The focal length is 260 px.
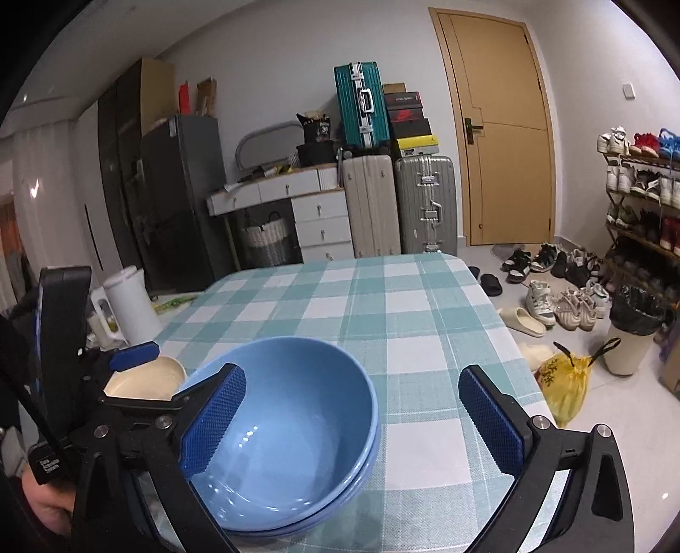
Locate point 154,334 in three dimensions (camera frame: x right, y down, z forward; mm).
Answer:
(-601, 121, 623)

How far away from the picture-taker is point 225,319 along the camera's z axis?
0.499 meters

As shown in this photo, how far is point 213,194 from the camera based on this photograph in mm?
1542

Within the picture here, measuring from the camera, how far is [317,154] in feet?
4.627

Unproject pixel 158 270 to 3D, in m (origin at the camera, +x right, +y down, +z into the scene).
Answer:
(-1.711, -0.214, 1.848)

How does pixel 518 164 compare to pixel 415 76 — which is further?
pixel 518 164

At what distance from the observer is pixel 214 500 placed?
13.1 centimetres

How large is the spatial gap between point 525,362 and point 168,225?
87.40 inches

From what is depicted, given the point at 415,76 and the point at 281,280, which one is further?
the point at 415,76

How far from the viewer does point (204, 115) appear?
1564 mm

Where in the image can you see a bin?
(629, 332)

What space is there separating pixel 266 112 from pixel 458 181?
162.9cm

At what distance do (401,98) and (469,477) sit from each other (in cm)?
182.4

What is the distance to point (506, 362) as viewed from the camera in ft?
0.937

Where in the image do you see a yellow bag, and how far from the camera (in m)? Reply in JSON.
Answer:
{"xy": [565, 383], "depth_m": 0.492}

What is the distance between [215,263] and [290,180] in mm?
878

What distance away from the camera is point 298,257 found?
5.965 feet

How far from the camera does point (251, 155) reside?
1.774 m

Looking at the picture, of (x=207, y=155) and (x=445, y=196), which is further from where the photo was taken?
(x=207, y=155)
